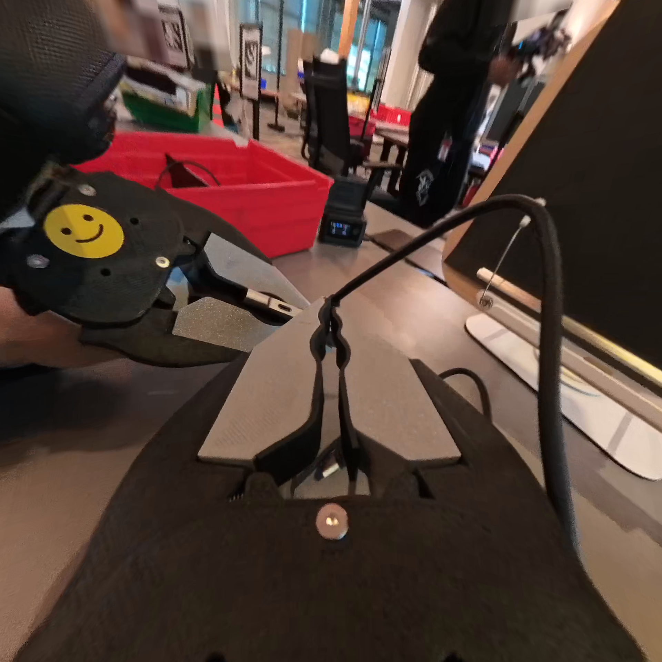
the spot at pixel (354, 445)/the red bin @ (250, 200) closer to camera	The spot at pixel (354, 445)
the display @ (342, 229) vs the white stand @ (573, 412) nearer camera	The white stand
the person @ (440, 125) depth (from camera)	145.8 centimeters
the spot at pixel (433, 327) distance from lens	35.7 centimeters
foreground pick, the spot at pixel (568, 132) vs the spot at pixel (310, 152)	The spot at pixel (568, 132)
